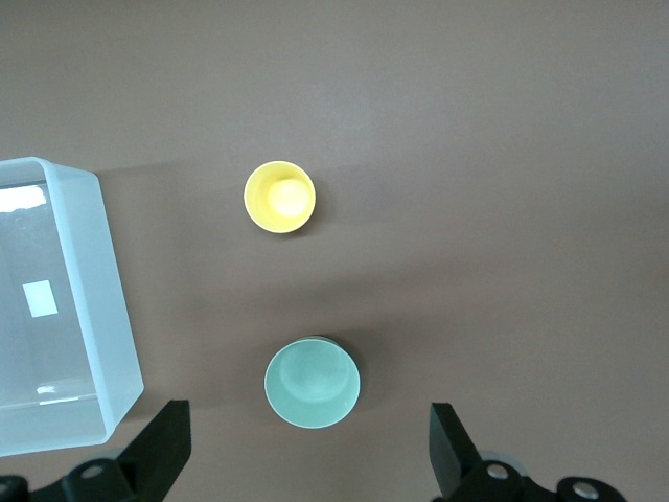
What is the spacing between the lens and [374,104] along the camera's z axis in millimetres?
491

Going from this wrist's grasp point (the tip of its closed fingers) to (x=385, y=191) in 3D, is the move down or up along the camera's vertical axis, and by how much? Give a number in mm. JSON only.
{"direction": "up", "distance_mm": 142}

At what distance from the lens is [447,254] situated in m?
0.52

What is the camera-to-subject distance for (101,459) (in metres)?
0.11

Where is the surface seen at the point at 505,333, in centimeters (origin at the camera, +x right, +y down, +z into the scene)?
(22.6, 10.4, 54.3)

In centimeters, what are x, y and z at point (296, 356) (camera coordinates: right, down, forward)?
(-5.6, 13.6, 54.9)

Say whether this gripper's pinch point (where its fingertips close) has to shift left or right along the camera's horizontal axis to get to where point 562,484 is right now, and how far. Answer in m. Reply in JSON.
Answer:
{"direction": "right", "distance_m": 0.065}

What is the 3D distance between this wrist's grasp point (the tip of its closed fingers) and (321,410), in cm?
40.6

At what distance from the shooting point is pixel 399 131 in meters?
0.50

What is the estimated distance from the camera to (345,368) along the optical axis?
54.8cm

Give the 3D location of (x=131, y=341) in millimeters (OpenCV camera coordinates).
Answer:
(-278, 115, 541)

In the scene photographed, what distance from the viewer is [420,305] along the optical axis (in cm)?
53.7

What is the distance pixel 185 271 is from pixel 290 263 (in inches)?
5.44

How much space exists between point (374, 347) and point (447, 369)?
10.6 centimetres

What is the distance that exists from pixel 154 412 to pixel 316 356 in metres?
0.24

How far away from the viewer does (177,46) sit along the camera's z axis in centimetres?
48.0

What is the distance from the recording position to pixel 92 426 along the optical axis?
49.6cm

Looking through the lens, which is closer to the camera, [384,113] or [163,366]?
[384,113]

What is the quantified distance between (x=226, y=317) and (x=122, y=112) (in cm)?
28.7

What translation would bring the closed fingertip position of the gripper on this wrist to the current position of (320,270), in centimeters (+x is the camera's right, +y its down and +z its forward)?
(-1.2, -4.3, 36.5)

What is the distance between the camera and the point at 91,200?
1.613 feet

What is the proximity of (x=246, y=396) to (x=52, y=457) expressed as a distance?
296 mm

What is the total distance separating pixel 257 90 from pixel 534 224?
0.39 meters

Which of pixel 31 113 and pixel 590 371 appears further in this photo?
pixel 590 371

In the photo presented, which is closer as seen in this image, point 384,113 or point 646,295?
point 384,113
